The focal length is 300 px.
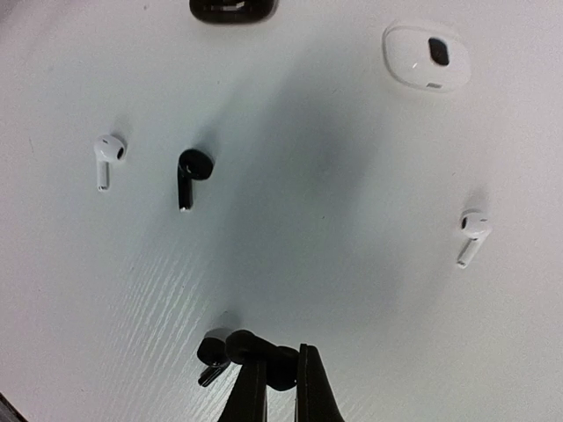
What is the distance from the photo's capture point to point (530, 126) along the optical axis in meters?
0.15

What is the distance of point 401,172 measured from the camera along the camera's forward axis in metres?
0.15

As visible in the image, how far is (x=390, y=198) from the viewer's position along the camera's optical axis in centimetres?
15.1

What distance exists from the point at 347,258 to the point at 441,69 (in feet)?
0.38

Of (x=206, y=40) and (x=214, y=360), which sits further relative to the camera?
(x=206, y=40)

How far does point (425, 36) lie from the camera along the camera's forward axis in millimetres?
136

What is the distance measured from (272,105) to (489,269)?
0.518ft

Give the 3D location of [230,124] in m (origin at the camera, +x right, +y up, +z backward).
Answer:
(-0.024, 0.047, -0.157)

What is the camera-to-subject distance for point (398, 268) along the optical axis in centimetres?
14.8

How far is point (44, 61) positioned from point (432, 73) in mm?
271

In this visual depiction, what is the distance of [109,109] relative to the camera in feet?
0.53

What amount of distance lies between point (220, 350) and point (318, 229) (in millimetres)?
80

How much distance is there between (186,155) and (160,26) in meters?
0.10

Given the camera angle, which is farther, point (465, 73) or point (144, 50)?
point (144, 50)

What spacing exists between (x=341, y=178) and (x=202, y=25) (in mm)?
130

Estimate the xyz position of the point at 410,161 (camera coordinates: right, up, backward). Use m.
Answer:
(0.074, 0.027, -0.152)

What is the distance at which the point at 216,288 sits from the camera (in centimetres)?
15.0

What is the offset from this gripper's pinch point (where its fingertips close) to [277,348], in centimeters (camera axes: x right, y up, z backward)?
(0.1, 0.6, -0.1)

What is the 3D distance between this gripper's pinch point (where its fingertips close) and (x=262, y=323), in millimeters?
55

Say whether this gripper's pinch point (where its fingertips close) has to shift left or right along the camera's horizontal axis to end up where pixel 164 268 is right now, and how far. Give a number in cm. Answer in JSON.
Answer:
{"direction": "left", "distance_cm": 5.8}

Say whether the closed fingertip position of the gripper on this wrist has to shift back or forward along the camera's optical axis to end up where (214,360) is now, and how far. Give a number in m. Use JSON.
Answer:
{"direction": "forward", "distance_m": 0.047}

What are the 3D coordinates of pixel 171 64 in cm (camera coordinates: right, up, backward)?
(-6.4, 9.0, -16.2)

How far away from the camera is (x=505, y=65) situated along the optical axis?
15.6 centimetres

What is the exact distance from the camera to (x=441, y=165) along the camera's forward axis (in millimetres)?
152
